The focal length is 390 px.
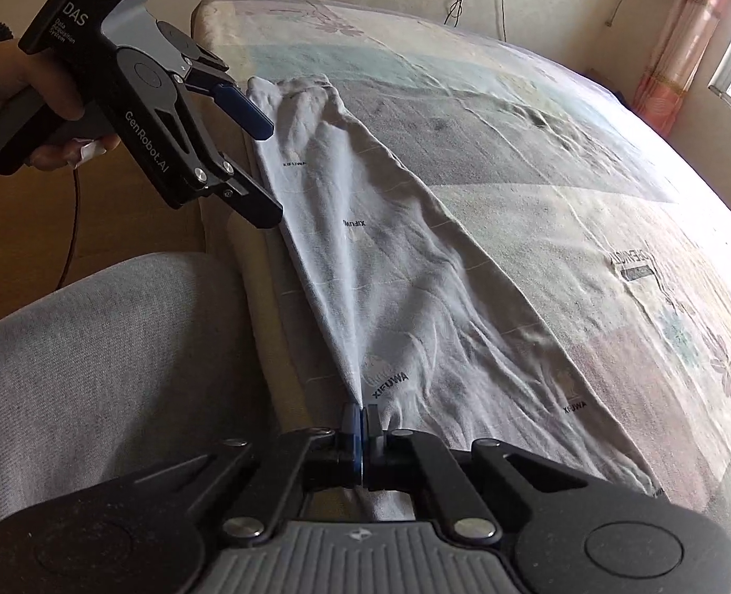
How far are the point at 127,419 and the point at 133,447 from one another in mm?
16

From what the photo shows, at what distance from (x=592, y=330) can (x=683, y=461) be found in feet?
0.439

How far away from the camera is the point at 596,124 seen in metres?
0.686

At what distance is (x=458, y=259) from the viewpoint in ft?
0.847

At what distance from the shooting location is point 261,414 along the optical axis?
21.0cm

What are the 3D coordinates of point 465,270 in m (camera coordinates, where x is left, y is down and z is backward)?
(-0.066, -0.018, -0.253)

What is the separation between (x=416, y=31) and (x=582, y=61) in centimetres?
195.0

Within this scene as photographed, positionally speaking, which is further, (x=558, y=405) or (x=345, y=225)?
(x=345, y=225)

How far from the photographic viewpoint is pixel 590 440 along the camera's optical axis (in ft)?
0.630

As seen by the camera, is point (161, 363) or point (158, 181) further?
point (161, 363)

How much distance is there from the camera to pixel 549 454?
18.3 cm

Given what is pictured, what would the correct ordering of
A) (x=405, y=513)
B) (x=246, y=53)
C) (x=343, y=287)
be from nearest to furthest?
(x=405, y=513)
(x=343, y=287)
(x=246, y=53)

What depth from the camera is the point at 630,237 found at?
1.255 ft

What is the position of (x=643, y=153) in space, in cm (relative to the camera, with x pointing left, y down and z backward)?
(-66.5, -35.8, -72.0)

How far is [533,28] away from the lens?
1662 mm

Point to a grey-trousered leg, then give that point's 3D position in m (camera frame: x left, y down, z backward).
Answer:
(111,357), at (0.137, 0.030, -0.177)

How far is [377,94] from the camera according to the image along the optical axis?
43.7 cm

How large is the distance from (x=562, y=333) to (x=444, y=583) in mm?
244
